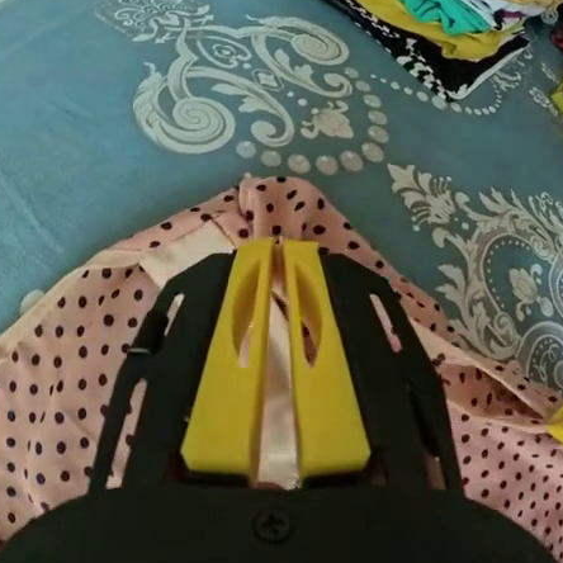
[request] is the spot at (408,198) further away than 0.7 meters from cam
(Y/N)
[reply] N
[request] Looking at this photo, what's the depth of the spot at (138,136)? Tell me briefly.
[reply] About 0.281 meters.
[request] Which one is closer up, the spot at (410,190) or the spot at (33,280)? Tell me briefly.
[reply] The spot at (33,280), it seems.
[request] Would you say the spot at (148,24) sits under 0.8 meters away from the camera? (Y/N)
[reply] Y
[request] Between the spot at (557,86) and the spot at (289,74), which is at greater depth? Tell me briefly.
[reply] Farther: the spot at (557,86)
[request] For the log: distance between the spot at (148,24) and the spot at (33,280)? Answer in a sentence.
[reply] That's roughly 0.312 meters.
